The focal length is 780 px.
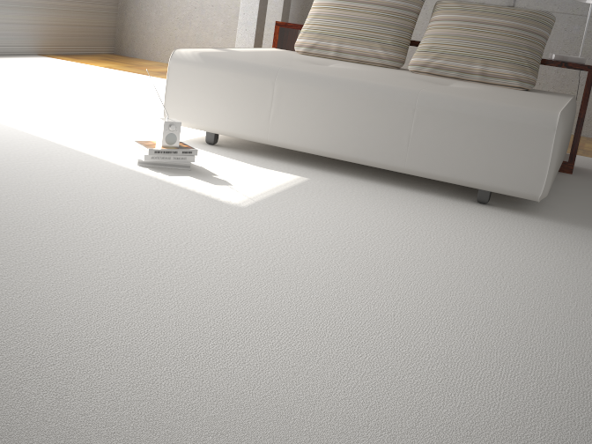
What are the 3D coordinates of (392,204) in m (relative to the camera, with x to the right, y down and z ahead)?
(0.45, -0.08, 3.70)

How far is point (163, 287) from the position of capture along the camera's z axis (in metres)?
2.29

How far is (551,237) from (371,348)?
173 cm

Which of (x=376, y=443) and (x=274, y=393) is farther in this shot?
(x=274, y=393)

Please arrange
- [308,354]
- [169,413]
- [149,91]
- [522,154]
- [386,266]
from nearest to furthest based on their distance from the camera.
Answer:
[169,413] → [308,354] → [386,266] → [522,154] → [149,91]

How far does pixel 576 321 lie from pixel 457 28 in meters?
2.96

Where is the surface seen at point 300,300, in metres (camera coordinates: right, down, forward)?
(0.01, 0.23, 2.35)

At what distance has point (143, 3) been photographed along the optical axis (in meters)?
8.84

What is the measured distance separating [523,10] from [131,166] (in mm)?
2905

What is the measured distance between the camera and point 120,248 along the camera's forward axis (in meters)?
2.55

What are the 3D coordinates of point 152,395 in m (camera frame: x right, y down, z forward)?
(-0.31, 0.37, 1.69)

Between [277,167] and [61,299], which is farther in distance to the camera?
[277,167]

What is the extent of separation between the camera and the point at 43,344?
6.01 feet

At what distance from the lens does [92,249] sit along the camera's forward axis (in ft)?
8.22

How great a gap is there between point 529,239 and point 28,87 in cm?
386

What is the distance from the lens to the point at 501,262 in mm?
3055

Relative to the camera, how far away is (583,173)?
5.37 m

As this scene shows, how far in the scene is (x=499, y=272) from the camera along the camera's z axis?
9.58ft

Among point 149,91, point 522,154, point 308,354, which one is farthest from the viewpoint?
point 149,91

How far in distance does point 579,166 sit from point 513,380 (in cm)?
396

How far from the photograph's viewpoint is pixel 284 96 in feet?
13.7

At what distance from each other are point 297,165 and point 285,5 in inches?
162

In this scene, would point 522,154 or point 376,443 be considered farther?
point 522,154
